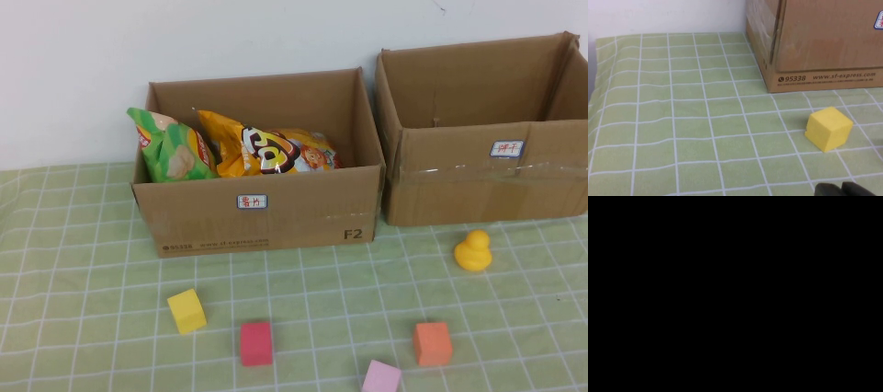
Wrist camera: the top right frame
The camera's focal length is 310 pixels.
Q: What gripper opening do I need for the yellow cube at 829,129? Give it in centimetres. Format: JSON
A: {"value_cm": 5.6}
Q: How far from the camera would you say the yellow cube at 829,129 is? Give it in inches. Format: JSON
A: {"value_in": 14.1}
